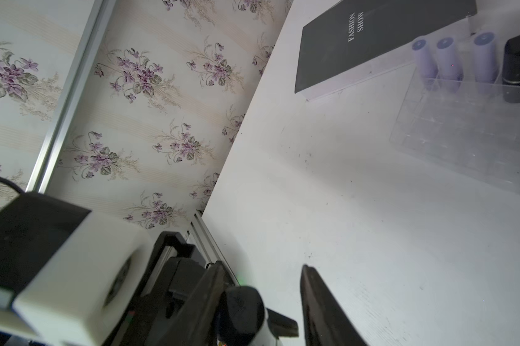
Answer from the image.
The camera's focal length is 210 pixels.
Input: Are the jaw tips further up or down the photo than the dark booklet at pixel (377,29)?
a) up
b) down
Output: b)
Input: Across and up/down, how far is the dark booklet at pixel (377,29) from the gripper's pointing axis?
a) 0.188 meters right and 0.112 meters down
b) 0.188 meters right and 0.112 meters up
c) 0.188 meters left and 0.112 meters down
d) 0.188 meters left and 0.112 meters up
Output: b)
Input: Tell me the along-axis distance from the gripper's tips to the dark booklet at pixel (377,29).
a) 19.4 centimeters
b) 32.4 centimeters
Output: b)
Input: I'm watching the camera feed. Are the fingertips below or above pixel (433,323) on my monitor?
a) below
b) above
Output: b)
